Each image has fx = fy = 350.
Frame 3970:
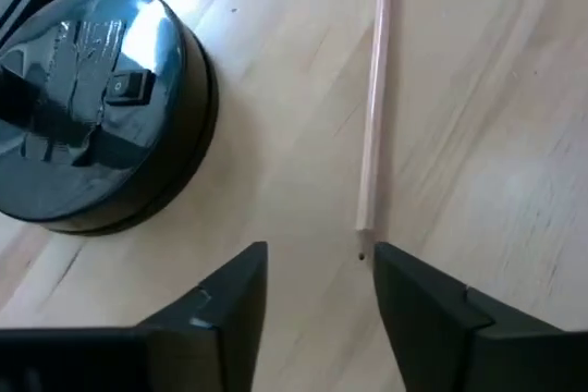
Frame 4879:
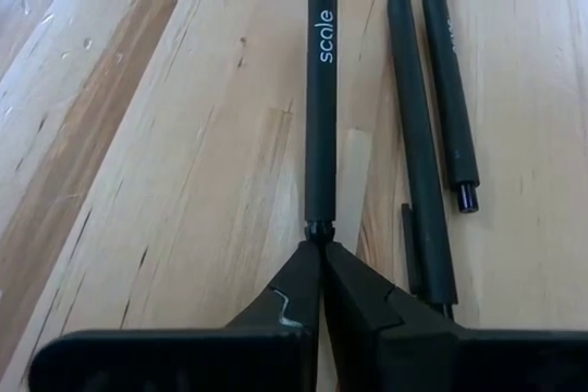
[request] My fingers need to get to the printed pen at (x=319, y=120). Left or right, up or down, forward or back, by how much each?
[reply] 0.2 centimeters to the left; 4.0 centimeters up; 2.0 centimeters forward
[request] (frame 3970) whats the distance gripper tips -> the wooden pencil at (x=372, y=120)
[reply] 6.9 centimeters
